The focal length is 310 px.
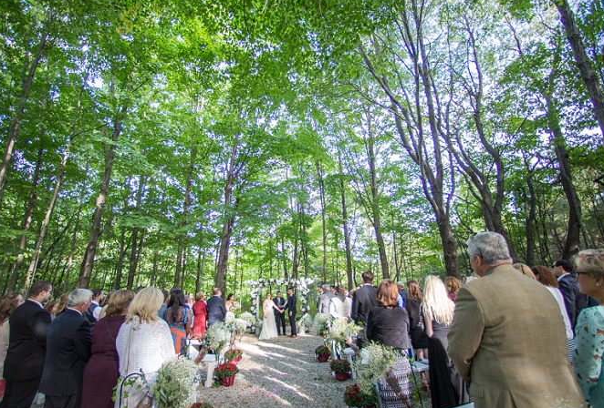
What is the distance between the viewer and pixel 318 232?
2577 cm

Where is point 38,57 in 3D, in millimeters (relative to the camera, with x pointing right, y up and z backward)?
(-7346, 4078, -8332)

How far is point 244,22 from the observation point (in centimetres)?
553

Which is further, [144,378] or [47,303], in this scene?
[47,303]

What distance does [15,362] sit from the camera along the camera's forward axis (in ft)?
11.1

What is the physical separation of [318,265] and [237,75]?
87.1ft

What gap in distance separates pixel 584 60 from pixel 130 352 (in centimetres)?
794

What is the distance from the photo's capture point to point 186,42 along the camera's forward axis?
11.7m

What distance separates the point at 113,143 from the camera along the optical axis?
9.99m

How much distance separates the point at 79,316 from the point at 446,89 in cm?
1244

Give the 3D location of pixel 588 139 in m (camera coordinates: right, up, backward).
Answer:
(11.87, 2.68, -13.58)

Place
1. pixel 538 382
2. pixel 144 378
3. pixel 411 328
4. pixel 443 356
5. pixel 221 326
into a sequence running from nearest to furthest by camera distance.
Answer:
pixel 538 382 → pixel 144 378 → pixel 443 356 → pixel 411 328 → pixel 221 326

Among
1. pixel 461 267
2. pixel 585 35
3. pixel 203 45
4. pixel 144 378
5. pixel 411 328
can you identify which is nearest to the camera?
pixel 144 378

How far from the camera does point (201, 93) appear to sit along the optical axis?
29.6 ft

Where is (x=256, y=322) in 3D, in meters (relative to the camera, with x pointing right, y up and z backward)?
(-1.92, -4.98, -12.88)

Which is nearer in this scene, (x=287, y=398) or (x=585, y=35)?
(x=287, y=398)

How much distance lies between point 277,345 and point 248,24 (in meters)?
9.55

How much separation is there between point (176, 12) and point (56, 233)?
16.7 metres

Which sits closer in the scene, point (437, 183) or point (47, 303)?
point (47, 303)

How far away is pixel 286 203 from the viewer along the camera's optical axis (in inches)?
571

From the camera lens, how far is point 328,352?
806cm

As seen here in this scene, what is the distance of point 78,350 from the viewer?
310 centimetres

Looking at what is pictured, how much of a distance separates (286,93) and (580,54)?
218 inches
